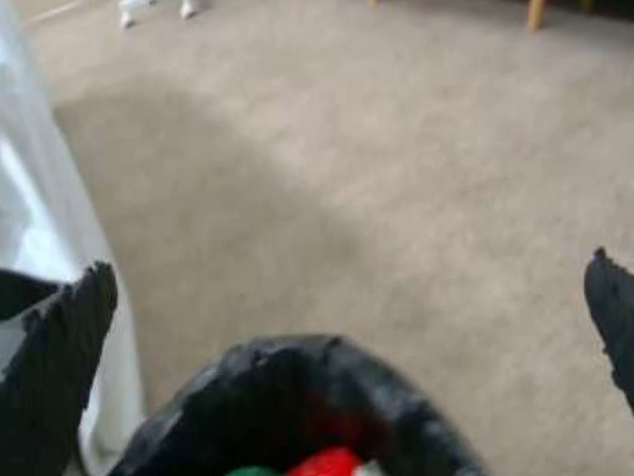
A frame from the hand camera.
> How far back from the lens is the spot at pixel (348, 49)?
Around 1929 millimeters.
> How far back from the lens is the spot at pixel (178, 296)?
Around 1071 millimeters.
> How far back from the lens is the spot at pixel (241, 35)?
Around 2329 millimeters.
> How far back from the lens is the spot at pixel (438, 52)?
Around 1721 millimeters.
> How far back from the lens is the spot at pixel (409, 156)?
Around 1292 millimeters.
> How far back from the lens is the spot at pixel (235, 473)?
Around 307 millimeters.
